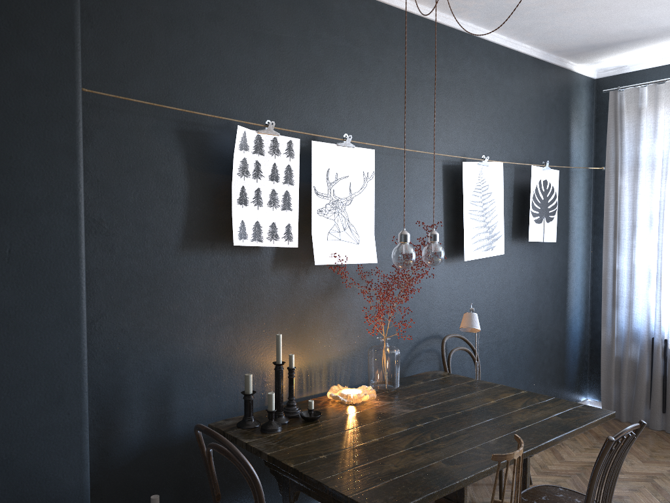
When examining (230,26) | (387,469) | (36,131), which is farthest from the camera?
(230,26)

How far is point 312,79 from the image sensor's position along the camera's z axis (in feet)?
10.2

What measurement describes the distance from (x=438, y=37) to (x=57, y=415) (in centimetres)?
310

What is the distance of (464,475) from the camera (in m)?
2.08

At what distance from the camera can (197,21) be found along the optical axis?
2.67 metres

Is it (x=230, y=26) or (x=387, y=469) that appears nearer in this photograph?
(x=387, y=469)

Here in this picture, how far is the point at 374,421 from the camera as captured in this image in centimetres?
267

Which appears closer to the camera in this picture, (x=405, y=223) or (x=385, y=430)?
(x=385, y=430)

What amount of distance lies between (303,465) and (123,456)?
887 mm

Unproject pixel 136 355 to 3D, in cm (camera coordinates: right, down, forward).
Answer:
(-87, 41, 255)

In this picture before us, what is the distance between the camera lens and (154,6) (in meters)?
2.54

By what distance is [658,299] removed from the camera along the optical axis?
462 cm

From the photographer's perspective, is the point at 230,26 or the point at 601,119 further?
the point at 601,119

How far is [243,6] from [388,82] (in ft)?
3.38

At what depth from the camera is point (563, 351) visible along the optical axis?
497cm

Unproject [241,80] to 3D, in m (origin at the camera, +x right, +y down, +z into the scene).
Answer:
(-0.46, -0.88, 2.83)

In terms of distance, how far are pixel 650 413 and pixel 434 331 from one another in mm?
2215

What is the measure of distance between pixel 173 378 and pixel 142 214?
29.9 inches

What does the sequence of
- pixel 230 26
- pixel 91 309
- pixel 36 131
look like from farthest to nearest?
1. pixel 230 26
2. pixel 91 309
3. pixel 36 131

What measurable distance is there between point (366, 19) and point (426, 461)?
8.01 feet

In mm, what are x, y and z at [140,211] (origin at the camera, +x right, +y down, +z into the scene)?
(-850, -213, 2535)

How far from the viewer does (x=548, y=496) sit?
2632 mm

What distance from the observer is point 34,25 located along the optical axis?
77.4 inches
